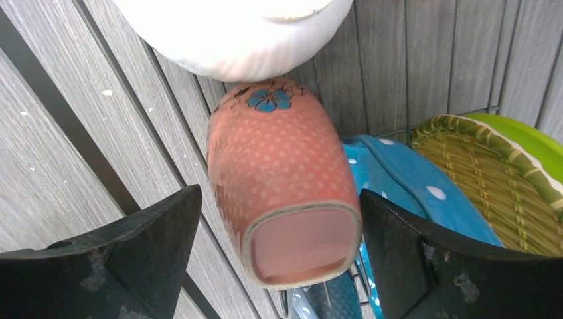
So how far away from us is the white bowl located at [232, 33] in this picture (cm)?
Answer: approximately 10.8 cm
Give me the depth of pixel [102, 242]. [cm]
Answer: approximately 7.6 cm
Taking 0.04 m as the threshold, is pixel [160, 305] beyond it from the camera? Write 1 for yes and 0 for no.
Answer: 1
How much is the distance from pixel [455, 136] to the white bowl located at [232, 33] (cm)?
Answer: approximately 14.0 cm
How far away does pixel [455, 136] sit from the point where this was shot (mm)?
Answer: approximately 170 mm
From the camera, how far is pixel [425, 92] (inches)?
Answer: approximately 8.9 in
